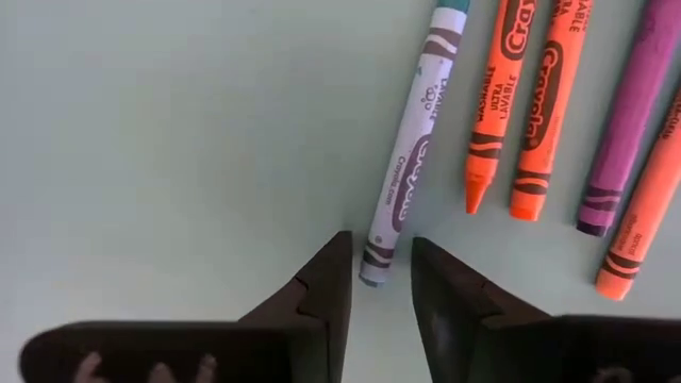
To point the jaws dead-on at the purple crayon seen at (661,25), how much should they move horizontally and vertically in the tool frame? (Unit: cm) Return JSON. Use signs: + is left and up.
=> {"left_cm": -6.2, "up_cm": 6.4}
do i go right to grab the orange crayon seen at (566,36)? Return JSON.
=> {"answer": true}
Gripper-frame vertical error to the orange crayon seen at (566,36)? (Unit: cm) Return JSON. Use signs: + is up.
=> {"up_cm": 6.2}
